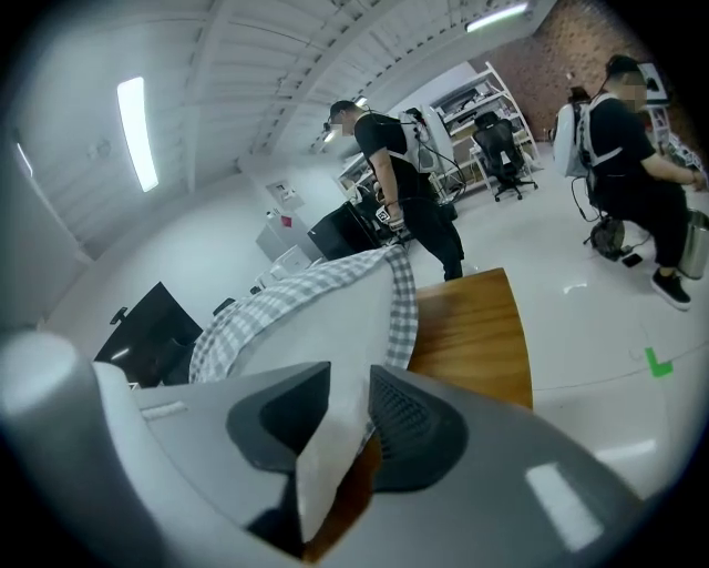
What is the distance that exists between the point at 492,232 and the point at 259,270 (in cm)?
286.8

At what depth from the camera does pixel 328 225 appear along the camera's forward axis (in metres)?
1.431

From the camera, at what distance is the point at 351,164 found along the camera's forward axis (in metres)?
3.369

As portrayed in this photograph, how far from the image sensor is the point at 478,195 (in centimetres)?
231.0

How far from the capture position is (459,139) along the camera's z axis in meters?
2.011

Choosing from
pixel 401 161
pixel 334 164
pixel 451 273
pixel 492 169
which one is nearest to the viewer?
pixel 401 161

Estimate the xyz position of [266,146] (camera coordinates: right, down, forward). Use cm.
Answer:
(-168.0, -262.0, 250.7)

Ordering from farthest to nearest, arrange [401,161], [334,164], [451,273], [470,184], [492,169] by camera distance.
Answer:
[334,164] > [470,184] > [492,169] > [451,273] > [401,161]

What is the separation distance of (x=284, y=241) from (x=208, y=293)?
117.1 centimetres

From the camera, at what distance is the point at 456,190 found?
2624 millimetres

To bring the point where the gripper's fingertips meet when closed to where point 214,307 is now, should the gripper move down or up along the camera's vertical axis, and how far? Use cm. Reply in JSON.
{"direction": "down", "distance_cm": 25.5}

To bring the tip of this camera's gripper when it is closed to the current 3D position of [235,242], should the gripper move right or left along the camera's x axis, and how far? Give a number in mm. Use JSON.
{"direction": "left", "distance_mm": 1645}

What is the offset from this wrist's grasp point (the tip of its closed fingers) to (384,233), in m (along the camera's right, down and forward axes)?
(0.425, -0.712, 2.074)

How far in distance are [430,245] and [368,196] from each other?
1.318 m

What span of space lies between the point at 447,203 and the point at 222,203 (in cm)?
330.3

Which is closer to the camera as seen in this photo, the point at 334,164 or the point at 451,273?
the point at 451,273

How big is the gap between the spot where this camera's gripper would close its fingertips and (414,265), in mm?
1973

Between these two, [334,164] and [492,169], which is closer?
[492,169]

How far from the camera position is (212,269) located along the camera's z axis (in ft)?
5.891

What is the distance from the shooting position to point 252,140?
7.067 feet

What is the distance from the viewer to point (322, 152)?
360.5cm

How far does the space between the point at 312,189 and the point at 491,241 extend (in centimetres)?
310.9

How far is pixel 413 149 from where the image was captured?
745 mm

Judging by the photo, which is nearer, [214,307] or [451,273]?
[451,273]

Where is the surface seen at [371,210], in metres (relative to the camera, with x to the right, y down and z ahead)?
(0.233, -0.939, 2.074)

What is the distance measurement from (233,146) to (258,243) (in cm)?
183.0

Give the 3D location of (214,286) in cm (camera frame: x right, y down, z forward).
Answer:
(-175.9, 4.9, 177.5)
